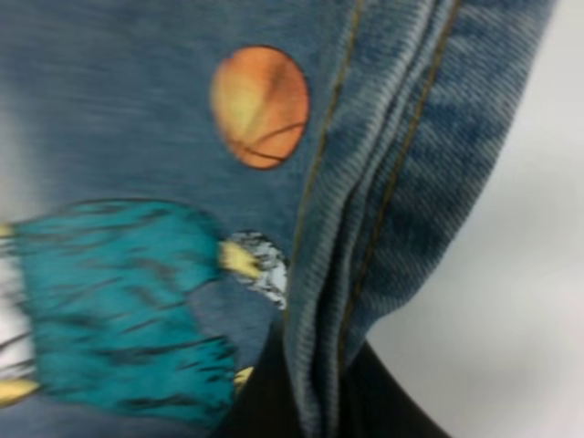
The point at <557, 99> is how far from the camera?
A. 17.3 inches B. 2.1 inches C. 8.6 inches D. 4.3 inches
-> C
